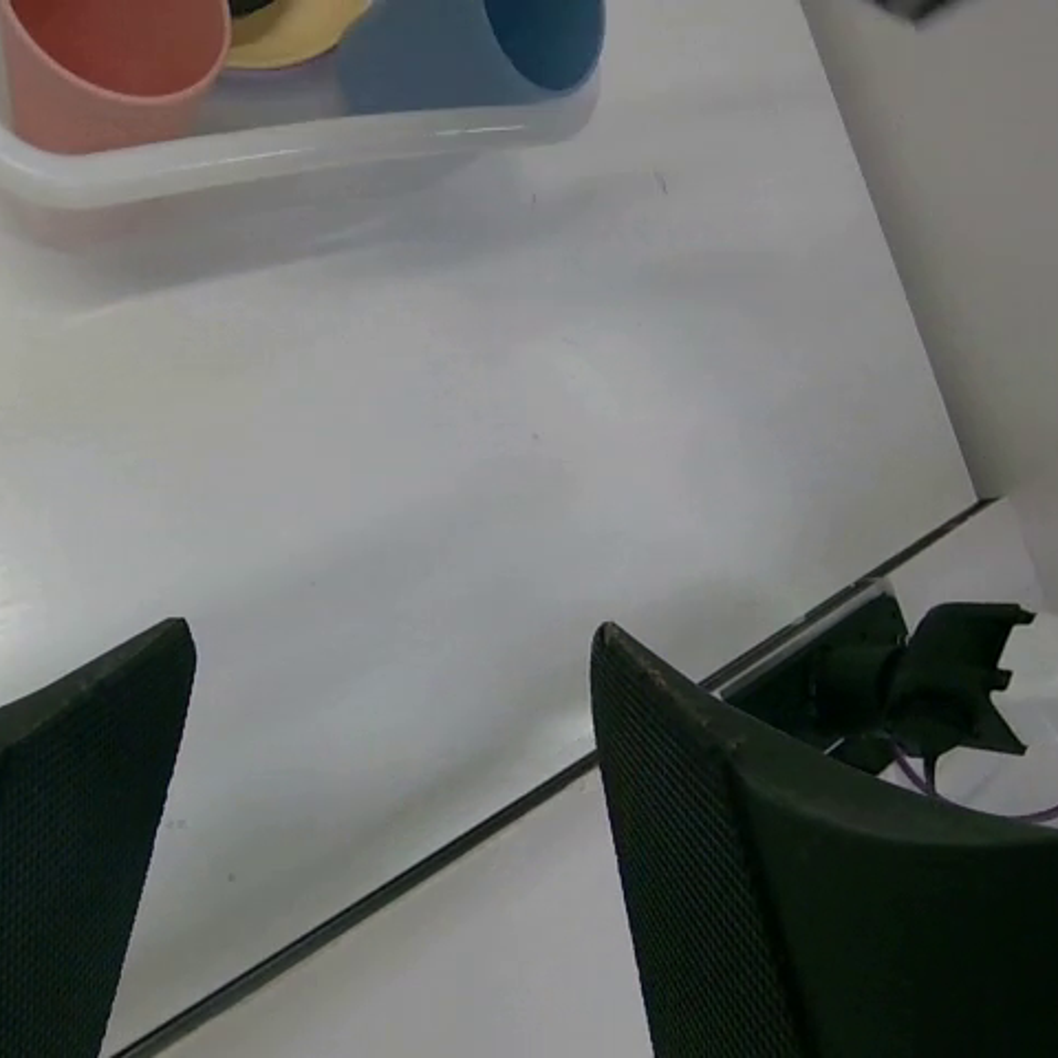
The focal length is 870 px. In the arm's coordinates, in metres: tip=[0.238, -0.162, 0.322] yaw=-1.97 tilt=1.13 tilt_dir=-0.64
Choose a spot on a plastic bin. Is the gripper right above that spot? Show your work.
Plastic bin: pixel (267, 142)
Where the gripper would land: (127, 674)
Error right in the image: about 0.022 m
Error up in the image: about 0.213 m
Image right, in the arm's axes = (cos(yaw), sin(yaw)) = (cos(-1.97), sin(-1.97)) = (-0.389, -0.921)
Image up, in the arm's axes = (-sin(yaw), cos(yaw)) = (0.921, -0.389)
Move = error right * image right + error up * image up = 0.022 * (-0.389, -0.921) + 0.213 * (0.921, -0.389) = (0.188, -0.103) m
Goal = tip + move = (0.238, -0.162) + (0.188, -0.103) = (0.426, -0.265) m
Length of the move = sqrt(0.188^2 + (-0.103)^2) = 0.214 m
Lined up (within 0.02 m)? 0.214 >= 0.02, so no
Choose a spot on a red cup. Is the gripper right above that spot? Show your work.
Red cup: pixel (164, 45)
Where the gripper would land: (127, 674)
Error right in the image: about -0.018 m (as if seen from straight overhead; perspective puts the point's pixel right of the landing spot)
Error up in the image: about 0.269 m
Image right, in the arm's axes = (cos(yaw), sin(yaw)) = (cos(-1.97), sin(-1.97)) = (-0.389, -0.921)
Image up, in the arm's axes = (-sin(yaw), cos(yaw)) = (0.921, -0.389)
Move = error right * image right + error up * image up = -0.018 * (-0.389, -0.921) + 0.269 * (0.921, -0.389) = (0.255, -0.088) m
Goal = tip + move = (0.238, -0.162) + (0.255, -0.088) = (0.493, -0.250) m
Length of the move = sqrt(0.255^2 + (-0.088)^2) = 0.270 m
Lined up (within 0.02 m)? 0.270 >= 0.02, so no
